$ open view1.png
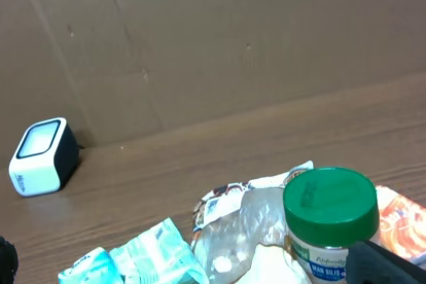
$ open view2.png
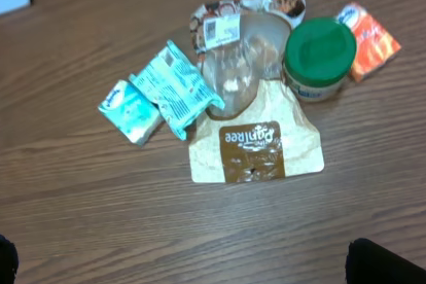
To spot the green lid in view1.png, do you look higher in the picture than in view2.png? No
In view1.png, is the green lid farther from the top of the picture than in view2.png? Yes
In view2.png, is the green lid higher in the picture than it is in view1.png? Yes
